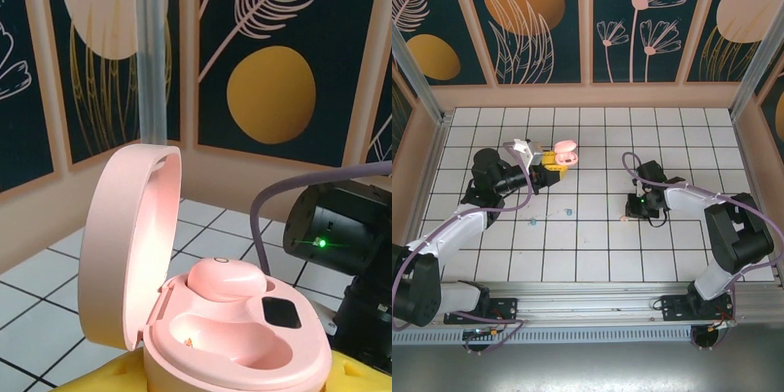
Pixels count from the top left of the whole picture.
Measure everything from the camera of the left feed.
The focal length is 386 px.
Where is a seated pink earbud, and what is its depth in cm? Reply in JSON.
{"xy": [222, 280], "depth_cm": 9.8}
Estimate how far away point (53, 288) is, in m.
0.547
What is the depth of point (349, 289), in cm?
33.6
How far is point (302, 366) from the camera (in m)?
0.070
